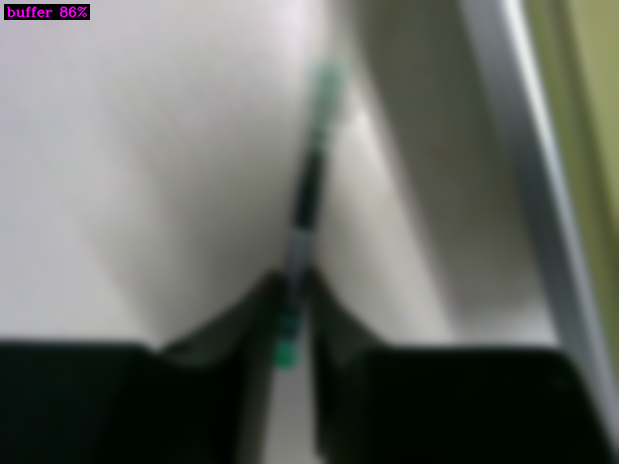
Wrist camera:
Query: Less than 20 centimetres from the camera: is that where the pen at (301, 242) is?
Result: yes
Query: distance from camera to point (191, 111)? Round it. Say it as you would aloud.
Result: thirteen centimetres
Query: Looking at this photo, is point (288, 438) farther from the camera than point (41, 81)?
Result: yes
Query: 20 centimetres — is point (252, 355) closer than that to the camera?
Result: yes
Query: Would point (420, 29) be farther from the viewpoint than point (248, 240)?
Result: no
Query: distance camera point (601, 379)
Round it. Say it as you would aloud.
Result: eight centimetres
